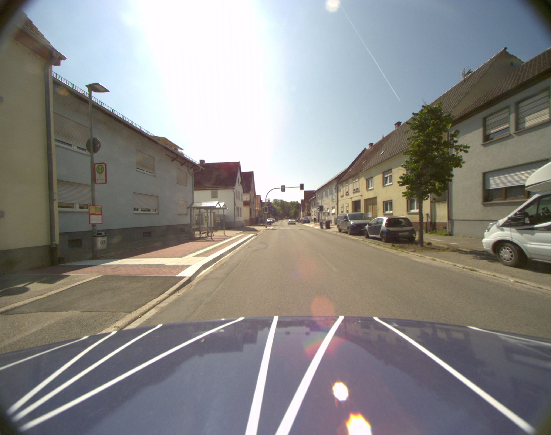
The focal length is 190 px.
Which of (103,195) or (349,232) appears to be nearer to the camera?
(103,195)

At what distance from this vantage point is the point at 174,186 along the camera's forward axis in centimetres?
1637

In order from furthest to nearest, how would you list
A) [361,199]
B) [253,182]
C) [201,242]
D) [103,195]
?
[253,182] → [361,199] → [201,242] → [103,195]

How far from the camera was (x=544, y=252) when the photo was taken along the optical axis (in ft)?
15.2

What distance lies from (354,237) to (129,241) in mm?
15555

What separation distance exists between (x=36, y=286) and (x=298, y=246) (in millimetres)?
9628

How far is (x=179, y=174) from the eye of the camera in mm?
17323

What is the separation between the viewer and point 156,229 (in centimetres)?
1404

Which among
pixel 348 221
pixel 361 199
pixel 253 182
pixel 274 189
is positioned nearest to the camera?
pixel 348 221

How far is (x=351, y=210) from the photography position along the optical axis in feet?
94.1

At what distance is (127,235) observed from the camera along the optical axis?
11451mm

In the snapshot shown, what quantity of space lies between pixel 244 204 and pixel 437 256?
36.4 metres

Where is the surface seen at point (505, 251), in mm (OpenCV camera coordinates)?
(6502, 914, 5505)

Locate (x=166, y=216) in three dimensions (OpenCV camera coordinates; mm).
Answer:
(-8675, -206, 15243)

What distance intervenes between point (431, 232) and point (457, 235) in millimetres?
1827

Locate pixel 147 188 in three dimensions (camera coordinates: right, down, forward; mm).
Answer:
(-8768, -2089, 13114)

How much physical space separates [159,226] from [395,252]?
49.8 ft

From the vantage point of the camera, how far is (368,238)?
13.1 meters

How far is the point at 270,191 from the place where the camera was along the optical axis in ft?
98.4

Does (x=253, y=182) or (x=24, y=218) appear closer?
(x=24, y=218)

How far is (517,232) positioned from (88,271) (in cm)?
1217

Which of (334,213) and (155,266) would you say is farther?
(334,213)

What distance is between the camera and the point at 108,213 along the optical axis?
10274mm
